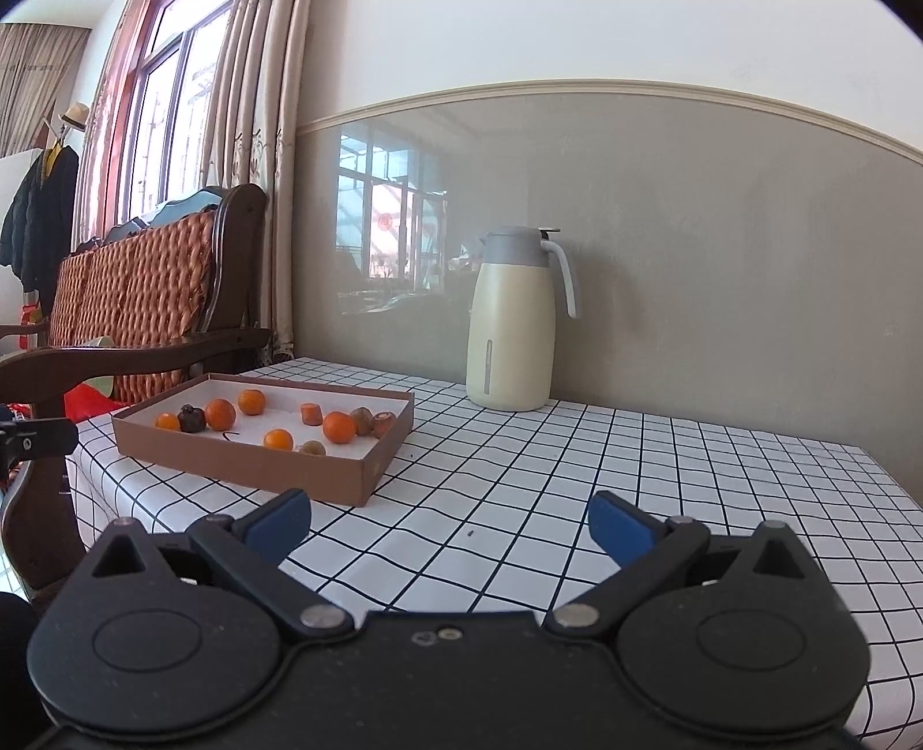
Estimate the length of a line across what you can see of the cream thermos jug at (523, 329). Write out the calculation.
Actual span: about 26.6 cm
Edge pixels: (516, 410), (533, 228)
Span in the image = sqrt((533 - 516)^2 + (410 - 228)^2) = 183 px
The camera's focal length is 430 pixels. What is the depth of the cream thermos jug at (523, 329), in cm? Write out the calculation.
Distance = focal length * actual span / span in the image = 430 * 26.6 / 183 = 62.5 cm
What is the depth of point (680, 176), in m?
0.562
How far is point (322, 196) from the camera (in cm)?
86.3
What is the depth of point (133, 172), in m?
1.518
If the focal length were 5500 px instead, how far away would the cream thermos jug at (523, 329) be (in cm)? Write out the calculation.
Distance = focal length * actual span / span in the image = 5500 * 26.6 / 183 = 799.5 cm
